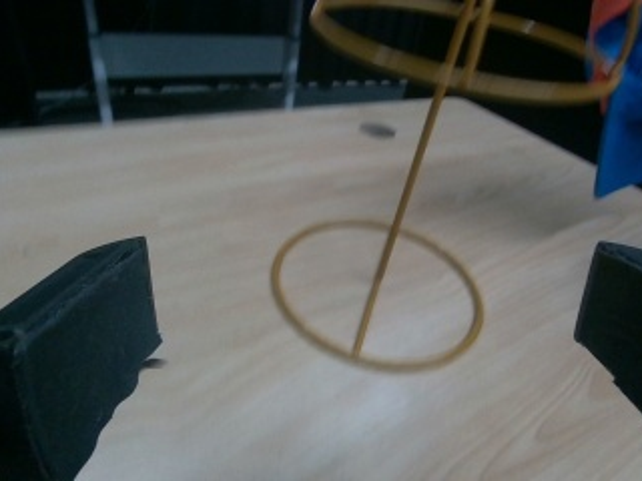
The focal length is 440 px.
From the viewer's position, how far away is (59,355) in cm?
6.1

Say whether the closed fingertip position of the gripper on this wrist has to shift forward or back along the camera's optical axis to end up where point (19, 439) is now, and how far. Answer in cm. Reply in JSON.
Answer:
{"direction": "back", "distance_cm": 5.7}

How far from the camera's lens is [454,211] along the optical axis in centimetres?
44.1

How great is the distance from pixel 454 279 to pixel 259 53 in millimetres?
1696

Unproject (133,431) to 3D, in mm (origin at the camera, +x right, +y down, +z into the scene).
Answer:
(-94, 96, 218)

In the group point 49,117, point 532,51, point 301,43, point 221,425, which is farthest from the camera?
point 301,43

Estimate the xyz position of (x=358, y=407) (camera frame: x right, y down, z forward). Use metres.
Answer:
(0.021, 0.095, 0.246)

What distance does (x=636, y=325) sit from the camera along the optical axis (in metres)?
0.08

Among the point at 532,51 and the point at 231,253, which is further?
the point at 532,51

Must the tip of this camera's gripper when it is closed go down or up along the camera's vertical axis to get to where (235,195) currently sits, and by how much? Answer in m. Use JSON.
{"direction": "up", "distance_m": 0.049}

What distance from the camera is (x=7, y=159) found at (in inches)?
15.79

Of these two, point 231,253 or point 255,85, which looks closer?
point 231,253

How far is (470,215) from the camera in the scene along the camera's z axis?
43.8cm

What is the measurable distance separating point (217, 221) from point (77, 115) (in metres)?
1.74

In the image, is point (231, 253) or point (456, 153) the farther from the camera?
point (456, 153)

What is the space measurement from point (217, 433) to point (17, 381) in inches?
7.43

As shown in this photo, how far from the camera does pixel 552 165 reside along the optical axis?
0.58m

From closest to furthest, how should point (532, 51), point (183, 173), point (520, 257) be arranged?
point (520, 257)
point (183, 173)
point (532, 51)

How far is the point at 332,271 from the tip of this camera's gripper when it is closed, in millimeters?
226

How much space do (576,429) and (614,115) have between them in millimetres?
245

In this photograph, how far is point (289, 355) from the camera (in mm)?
269

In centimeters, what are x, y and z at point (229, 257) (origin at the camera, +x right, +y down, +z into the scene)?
(-7.0, 1.3, 33.5)

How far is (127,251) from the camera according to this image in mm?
81

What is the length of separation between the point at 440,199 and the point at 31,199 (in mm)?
377

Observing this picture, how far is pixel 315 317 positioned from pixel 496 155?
1.324ft

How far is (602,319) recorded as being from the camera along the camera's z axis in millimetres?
85

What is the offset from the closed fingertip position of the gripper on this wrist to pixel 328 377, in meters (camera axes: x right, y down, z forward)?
(-0.006, 0.075, 0.147)
